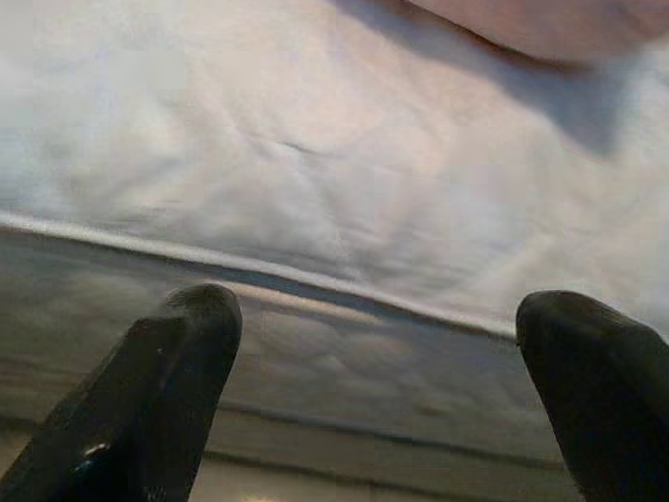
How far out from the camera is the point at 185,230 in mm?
300

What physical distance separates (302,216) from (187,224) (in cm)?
7.1

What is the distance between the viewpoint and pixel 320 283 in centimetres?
31.4

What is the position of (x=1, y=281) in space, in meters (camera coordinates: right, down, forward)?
(-0.239, 0.022, 0.348)

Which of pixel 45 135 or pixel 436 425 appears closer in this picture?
pixel 45 135

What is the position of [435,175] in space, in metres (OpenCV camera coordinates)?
(0.062, -0.046, 0.300)

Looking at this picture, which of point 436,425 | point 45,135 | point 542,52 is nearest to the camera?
point 45,135

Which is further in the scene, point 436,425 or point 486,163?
point 436,425

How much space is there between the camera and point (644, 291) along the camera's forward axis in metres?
0.306

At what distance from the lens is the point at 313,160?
296 mm

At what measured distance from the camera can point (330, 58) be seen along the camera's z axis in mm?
329

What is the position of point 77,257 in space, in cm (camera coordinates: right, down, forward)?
(-16.8, 0.4, 31.7)

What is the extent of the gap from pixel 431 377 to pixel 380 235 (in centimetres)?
15.0

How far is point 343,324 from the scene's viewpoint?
343 millimetres

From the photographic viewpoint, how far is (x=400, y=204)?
29.6 cm

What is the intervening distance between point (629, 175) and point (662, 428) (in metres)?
0.309

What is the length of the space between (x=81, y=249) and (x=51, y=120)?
0.080 metres

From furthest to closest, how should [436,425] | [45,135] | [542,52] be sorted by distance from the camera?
[436,425] > [542,52] > [45,135]

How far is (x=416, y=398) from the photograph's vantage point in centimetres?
42.3

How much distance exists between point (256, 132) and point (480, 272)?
16.3 centimetres

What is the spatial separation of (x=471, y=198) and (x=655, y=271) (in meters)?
0.129

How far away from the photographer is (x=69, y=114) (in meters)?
0.290
